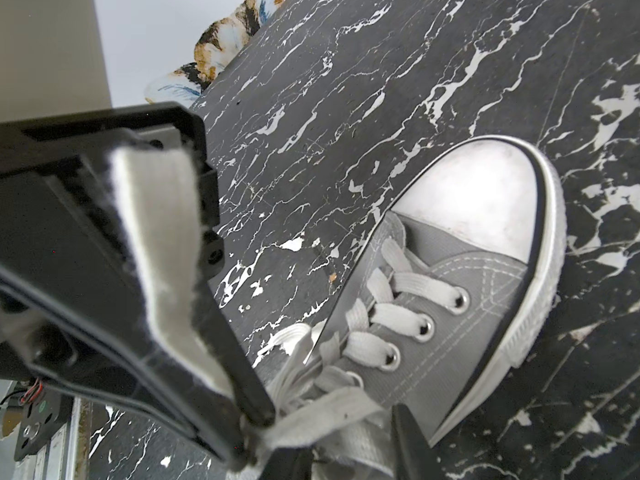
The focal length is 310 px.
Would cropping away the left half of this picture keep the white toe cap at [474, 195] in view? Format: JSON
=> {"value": "yes"}
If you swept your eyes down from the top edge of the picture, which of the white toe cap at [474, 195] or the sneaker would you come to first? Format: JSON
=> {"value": "the white toe cap"}
